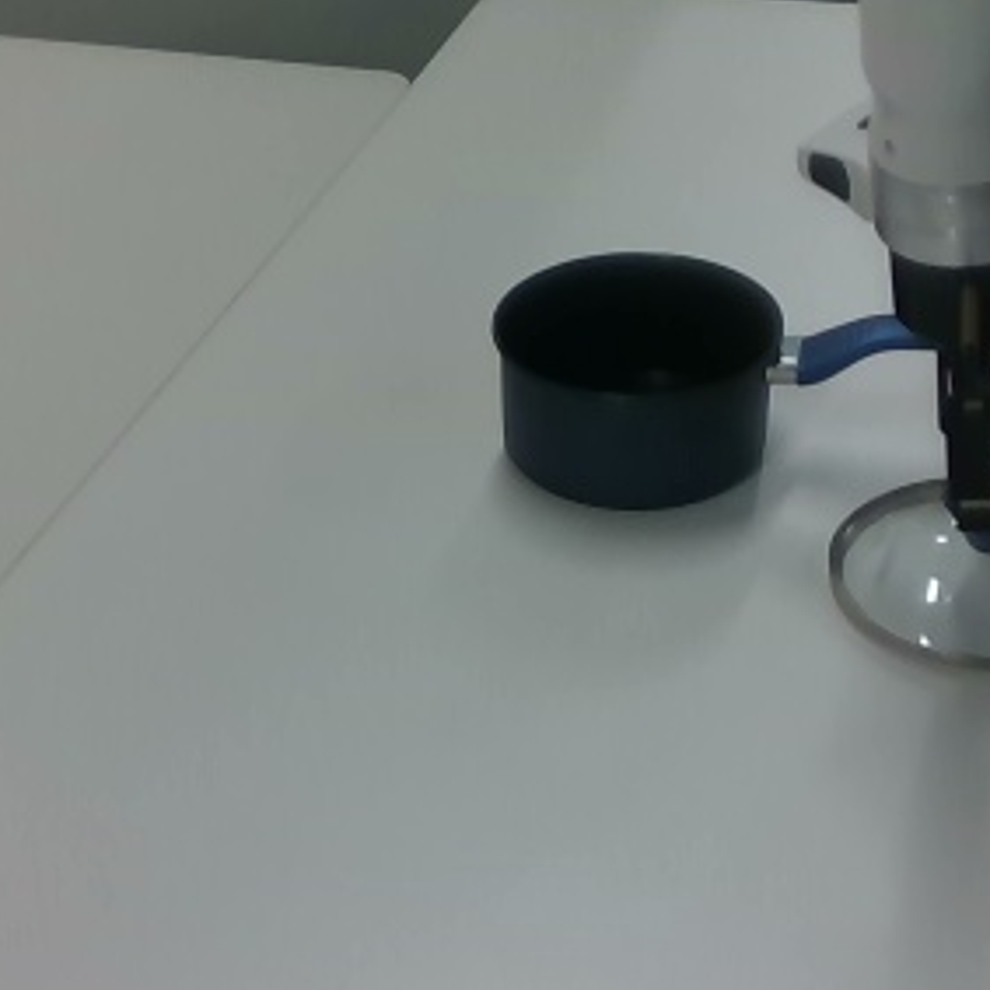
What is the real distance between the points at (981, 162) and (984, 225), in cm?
3.4
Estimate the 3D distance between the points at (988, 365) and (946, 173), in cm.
12.2
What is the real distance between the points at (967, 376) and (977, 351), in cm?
1.6
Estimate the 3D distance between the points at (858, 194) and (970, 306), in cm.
7.6
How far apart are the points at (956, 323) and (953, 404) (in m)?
0.039
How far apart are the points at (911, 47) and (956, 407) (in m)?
0.189
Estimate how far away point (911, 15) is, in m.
0.912
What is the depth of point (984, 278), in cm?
100.7
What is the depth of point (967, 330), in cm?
102.9
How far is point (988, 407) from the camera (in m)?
1.026
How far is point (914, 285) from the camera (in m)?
1.028
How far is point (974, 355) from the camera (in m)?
1.039
